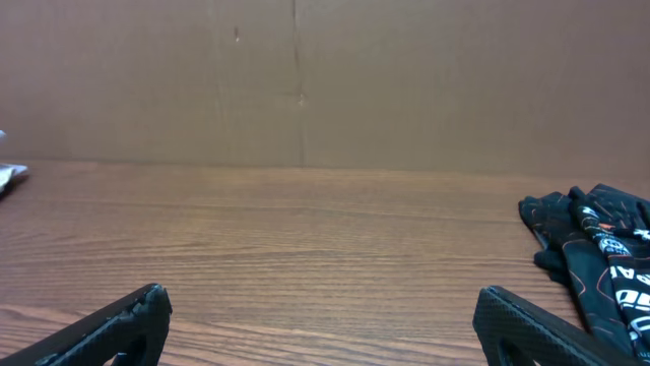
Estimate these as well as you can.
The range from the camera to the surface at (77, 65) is 23.8 inches.
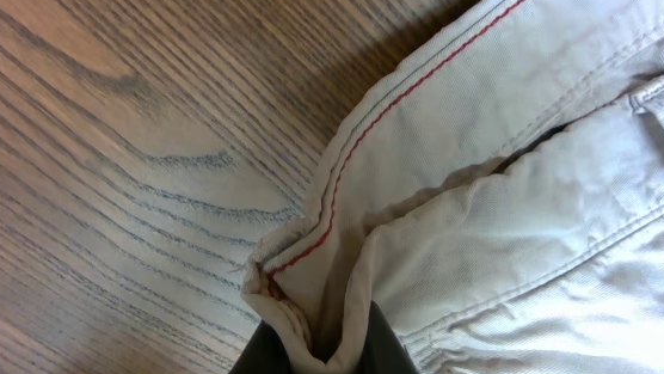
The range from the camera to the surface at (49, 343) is 6.4 inches.
